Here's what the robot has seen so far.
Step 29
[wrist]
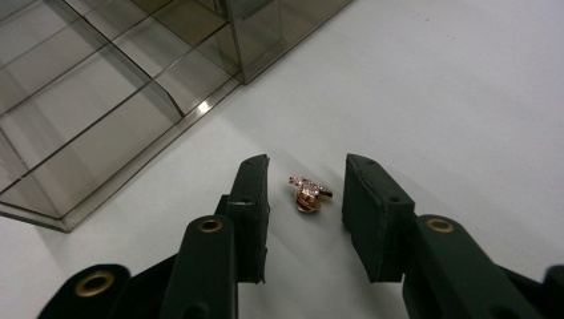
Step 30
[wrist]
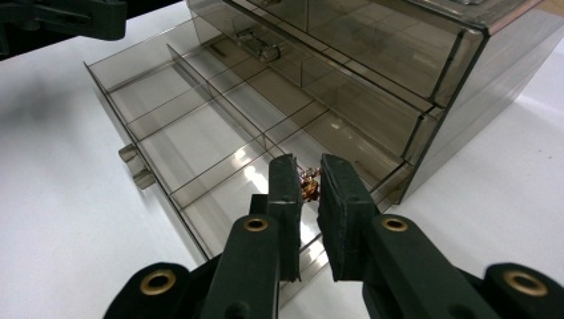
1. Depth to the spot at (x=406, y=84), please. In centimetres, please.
11.2 centimeters
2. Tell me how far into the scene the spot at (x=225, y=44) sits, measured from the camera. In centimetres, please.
27.8 centimeters
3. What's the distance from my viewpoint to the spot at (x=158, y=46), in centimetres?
25.1 centimeters
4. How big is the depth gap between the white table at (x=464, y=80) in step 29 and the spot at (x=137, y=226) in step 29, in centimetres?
2.4 centimeters
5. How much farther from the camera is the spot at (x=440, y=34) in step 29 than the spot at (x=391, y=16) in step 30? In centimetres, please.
4.8 centimeters
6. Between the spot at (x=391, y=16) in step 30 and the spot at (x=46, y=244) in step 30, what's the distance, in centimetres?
21.0 centimeters
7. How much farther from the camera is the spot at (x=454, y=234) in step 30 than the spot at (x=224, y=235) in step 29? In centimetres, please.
9.1 centimeters
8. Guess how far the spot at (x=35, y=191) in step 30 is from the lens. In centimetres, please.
18.7 centimeters
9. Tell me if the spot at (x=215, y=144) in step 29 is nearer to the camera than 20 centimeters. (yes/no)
Yes
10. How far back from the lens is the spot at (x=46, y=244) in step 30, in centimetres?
16.4 centimeters
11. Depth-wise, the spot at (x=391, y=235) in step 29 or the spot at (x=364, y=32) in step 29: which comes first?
The spot at (x=391, y=235) in step 29
